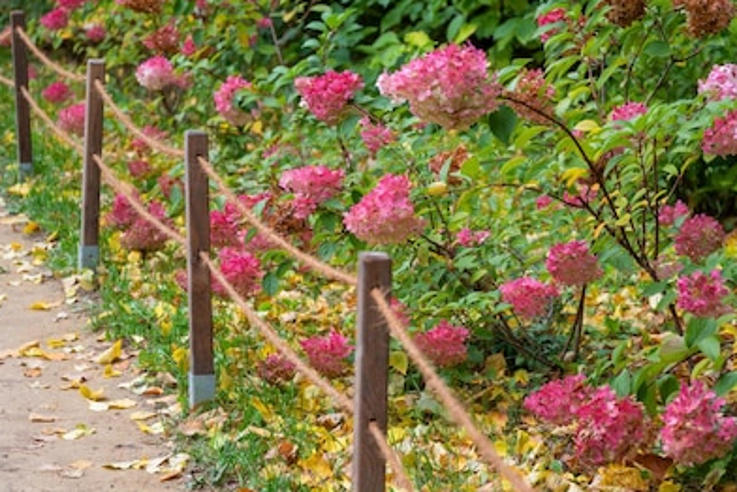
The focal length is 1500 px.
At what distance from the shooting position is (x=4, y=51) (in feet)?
49.2

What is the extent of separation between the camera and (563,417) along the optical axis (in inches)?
199

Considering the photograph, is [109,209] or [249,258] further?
[109,209]

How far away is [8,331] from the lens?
7.18m

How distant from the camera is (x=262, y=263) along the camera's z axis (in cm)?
707

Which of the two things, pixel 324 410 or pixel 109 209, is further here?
pixel 109 209

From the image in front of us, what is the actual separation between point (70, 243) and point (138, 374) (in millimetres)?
1875

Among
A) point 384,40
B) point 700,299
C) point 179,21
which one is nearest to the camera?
point 700,299

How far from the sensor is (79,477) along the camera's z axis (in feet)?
18.0

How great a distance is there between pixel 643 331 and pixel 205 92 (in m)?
4.15

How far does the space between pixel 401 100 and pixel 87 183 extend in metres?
3.46

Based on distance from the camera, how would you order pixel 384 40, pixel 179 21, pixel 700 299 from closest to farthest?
pixel 700 299 < pixel 384 40 < pixel 179 21

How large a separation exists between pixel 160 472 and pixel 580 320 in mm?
1710

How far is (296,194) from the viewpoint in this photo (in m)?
5.92

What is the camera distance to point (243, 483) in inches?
208

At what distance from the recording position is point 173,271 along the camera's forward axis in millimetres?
7740

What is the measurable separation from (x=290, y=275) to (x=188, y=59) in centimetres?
209

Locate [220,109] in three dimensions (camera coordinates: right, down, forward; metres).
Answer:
(-0.75, -0.69, 7.60)

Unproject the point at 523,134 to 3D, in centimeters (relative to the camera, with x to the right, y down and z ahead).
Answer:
(49, -35, 476)

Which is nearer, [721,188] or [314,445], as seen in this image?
[314,445]

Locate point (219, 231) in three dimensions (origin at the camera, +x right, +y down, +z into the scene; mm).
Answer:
(-661, -62, 6651)

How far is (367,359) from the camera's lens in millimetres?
4044

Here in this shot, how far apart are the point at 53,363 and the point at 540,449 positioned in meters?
2.44
